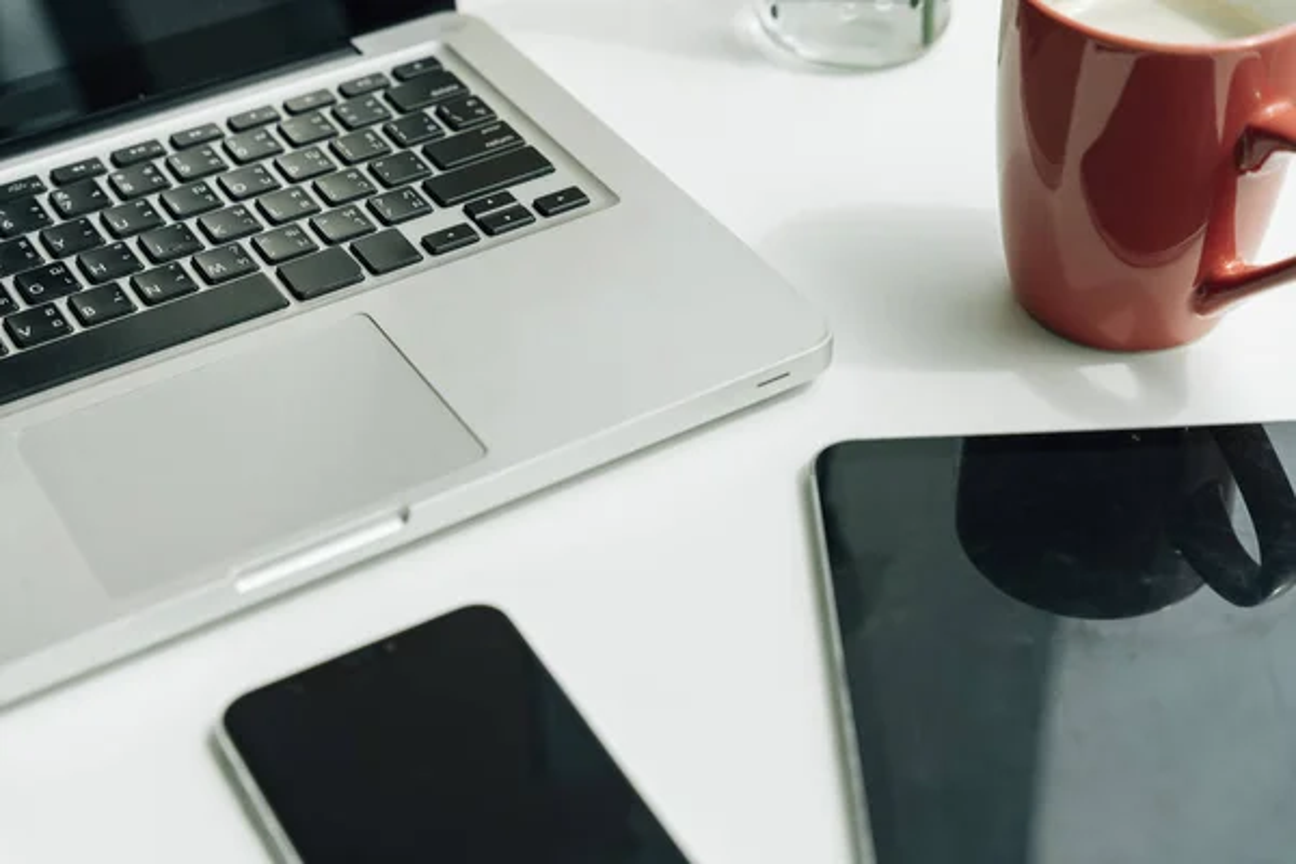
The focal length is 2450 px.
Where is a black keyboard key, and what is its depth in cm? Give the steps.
Location: (487, 178)
Edge pixels: (424, 191), (547, 160)
Size in the image = √((547 - 424)² + (191 - 160)²) = 127 px
True size ≈ 3.9 cm
Distance = focal length × true size / size in the image = 2450 × 3.9 / 127 = 75.2 cm
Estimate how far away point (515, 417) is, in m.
0.68
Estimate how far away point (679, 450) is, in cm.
69.1
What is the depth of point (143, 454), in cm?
67.4
